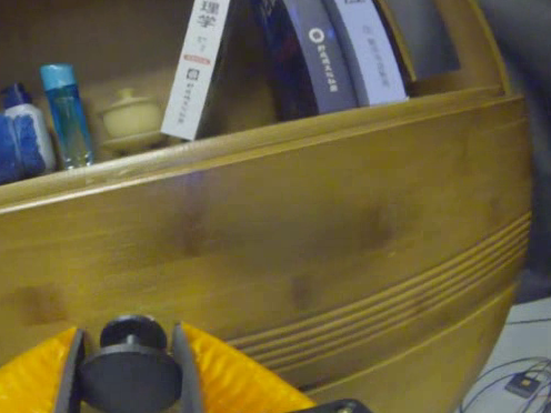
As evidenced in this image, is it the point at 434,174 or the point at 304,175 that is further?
the point at 434,174

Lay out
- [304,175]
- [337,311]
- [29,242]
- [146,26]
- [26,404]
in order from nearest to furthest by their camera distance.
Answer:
1. [26,404]
2. [29,242]
3. [304,175]
4. [337,311]
5. [146,26]

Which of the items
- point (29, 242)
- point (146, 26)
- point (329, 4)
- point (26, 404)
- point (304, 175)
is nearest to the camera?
point (26, 404)

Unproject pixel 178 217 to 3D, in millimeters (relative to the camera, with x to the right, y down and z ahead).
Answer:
(-39, 5, 142)

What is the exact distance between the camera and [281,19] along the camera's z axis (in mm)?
291

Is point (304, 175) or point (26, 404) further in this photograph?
point (304, 175)

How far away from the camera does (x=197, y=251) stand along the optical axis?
147mm

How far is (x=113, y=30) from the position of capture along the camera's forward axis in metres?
0.416

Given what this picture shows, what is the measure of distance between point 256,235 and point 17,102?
386 mm

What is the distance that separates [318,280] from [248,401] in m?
0.085

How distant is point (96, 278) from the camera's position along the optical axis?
133mm

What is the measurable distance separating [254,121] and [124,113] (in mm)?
193

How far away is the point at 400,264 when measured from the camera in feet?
0.620

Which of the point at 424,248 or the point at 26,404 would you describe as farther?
the point at 424,248

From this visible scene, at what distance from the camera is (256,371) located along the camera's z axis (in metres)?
0.113

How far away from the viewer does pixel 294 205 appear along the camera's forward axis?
158 millimetres

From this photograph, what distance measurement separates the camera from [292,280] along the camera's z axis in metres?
0.166

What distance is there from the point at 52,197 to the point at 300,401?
12.6cm

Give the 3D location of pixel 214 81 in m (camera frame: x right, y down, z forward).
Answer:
(-0.053, -0.142, 0.342)

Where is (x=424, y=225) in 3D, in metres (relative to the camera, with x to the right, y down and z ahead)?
(0.085, 0.012, 0.191)

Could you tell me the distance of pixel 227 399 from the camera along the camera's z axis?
95mm

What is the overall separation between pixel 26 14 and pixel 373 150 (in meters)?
0.515

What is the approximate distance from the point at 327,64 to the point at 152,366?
0.881 ft
